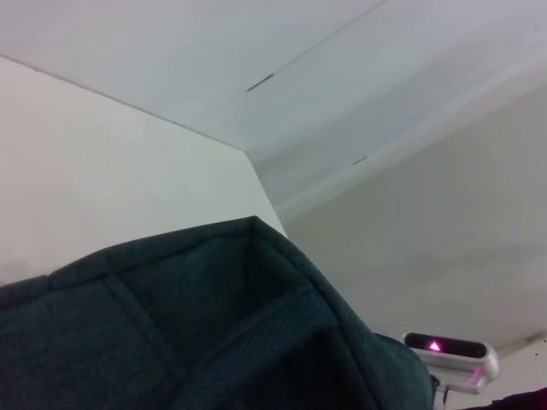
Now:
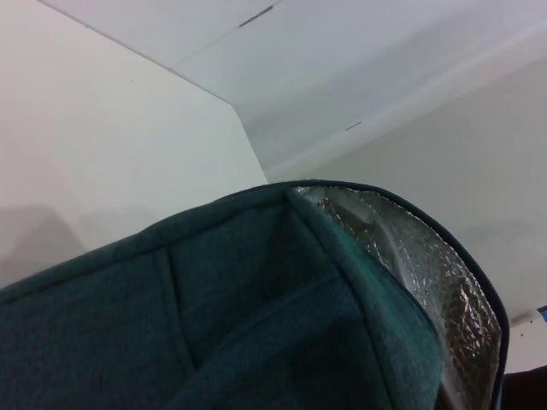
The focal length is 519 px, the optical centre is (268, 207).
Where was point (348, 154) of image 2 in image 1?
[355, 186]
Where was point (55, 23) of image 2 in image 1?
[102, 104]
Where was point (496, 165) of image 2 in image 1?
[495, 190]
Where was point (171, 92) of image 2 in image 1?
[191, 147]
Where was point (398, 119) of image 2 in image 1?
[399, 152]
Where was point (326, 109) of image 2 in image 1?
[329, 149]
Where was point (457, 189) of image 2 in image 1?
[460, 214]
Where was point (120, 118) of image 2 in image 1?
[153, 173]
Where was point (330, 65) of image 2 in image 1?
[327, 113]
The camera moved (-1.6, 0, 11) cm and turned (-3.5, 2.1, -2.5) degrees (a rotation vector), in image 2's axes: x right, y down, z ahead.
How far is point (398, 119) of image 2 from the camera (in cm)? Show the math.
In image 1: (399, 152)
Lens distortion: small
Corrected for the turn = (399, 152) rotated by (3.5, -2.1, 2.5) degrees = (383, 126)
Parallax in x = 383 - 398 = -15 px
Pixels from centre = 383 - 268 = 115 px
Depth = (focal length * move right - pixels from centre * move ahead) / parallax = (519 * (-1.6) - 115 * 11) / (-15) = (-830.4 - 1265) / (-15) = -2095.4 / (-15) = 139.7 cm
